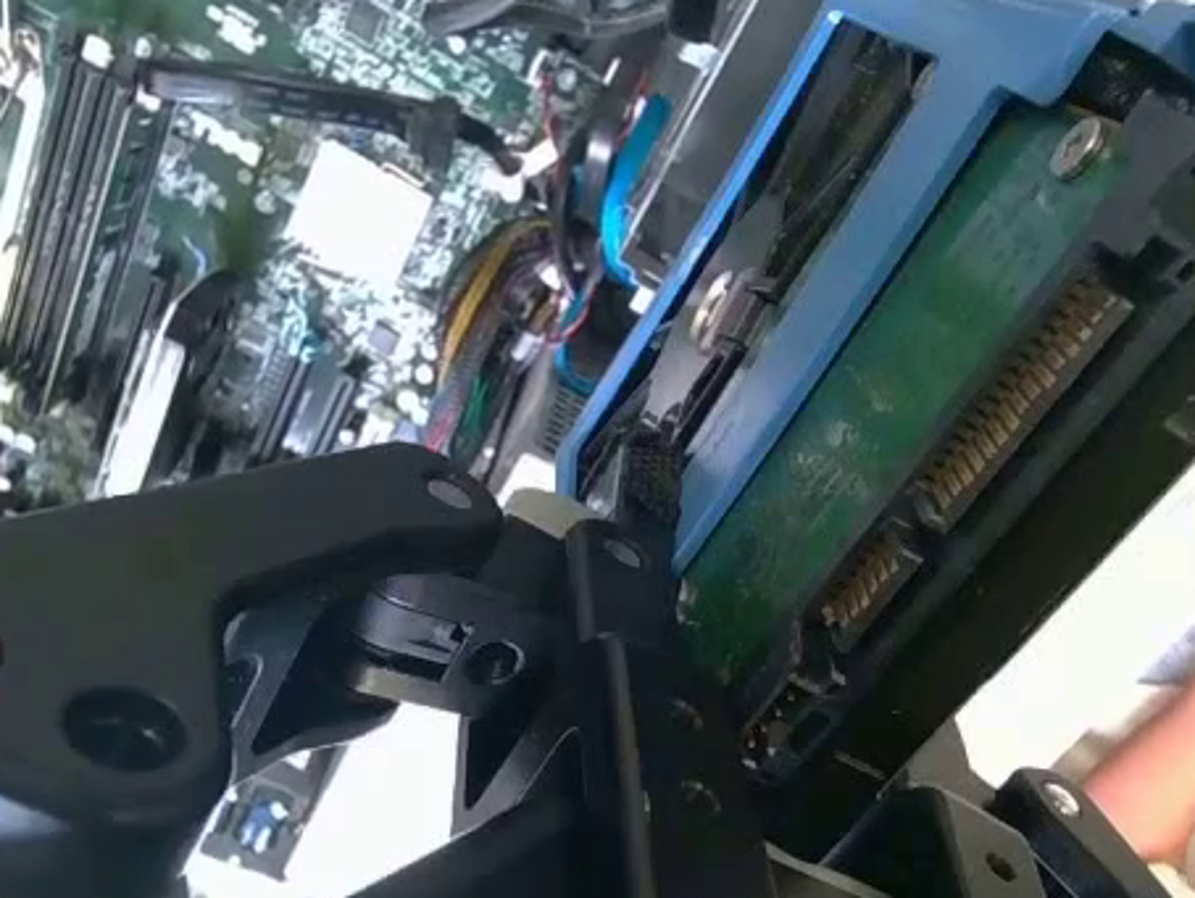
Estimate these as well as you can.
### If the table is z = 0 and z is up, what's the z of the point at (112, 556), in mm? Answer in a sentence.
Its height is 361 millimeters.

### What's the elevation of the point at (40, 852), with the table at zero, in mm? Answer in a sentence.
It's 384 millimeters up.

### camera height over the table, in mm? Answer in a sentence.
The camera is at 428 millimeters.

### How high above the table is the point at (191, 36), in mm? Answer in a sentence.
Its height is 0 millimeters.

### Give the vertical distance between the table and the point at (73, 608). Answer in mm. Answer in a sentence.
It's 368 millimeters up.

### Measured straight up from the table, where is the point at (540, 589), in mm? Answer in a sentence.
It's 336 millimeters up.

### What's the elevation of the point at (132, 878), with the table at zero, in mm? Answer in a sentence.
Its height is 383 millimeters.

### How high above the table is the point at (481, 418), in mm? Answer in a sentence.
It's 39 millimeters up.

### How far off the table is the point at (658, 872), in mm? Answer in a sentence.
Its height is 378 millimeters.

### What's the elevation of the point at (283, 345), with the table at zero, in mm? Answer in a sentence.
Its height is 0 millimeters.

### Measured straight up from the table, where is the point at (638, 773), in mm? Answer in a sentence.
Its height is 368 millimeters.

